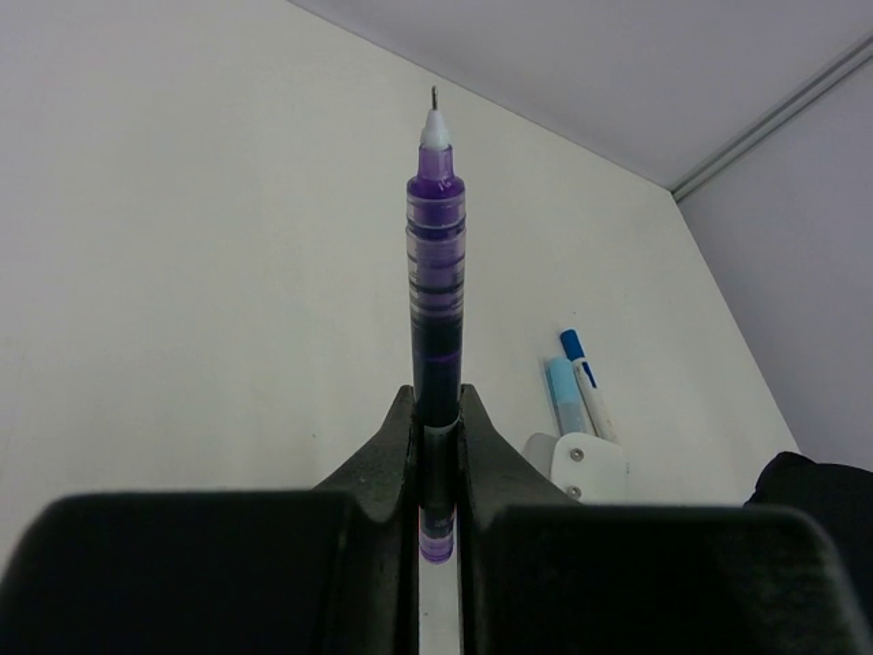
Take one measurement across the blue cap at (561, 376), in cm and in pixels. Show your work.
Actual size ≈ 4.1 cm
Endpoints: (557, 358), (567, 401)
Apparent size = √((567 - 557)² + (401 - 358)²) = 44 px
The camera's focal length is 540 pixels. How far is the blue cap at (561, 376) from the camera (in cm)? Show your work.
Distance from the camera = focal length · actual size / apparent size = 540 · 4.1 / 44 = 50.3 cm
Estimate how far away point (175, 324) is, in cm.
31.4
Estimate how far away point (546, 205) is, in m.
0.654
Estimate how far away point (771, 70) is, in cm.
79.5
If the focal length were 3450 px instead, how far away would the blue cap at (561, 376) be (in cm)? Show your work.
Distance from the camera = focal length · actual size / apparent size = 3450 · 4.1 / 44 = 321.5 cm
